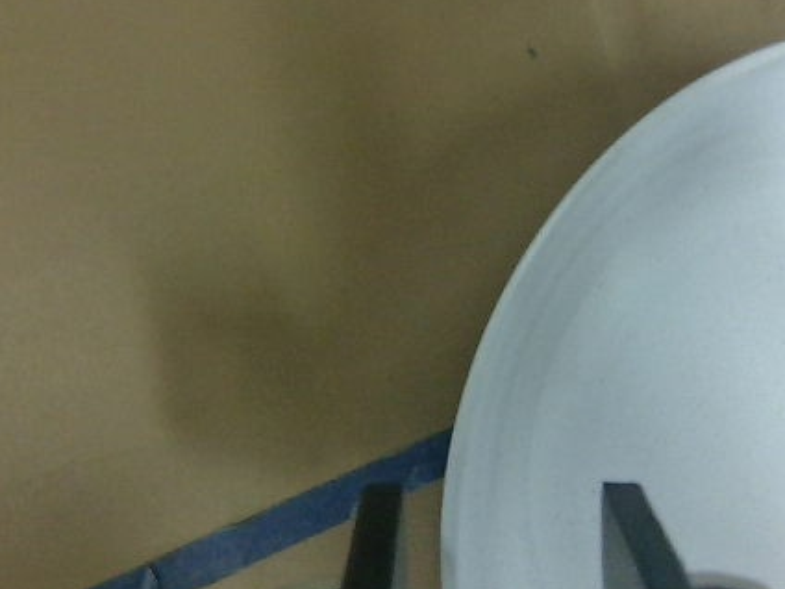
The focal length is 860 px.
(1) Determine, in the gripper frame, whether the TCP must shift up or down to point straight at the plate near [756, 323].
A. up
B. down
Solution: A
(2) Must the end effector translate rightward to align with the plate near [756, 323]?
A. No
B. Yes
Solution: B
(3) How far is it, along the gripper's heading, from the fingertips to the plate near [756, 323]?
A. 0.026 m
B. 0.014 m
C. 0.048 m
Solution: C
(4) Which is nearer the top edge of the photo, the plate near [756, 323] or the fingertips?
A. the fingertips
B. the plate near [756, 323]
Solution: B
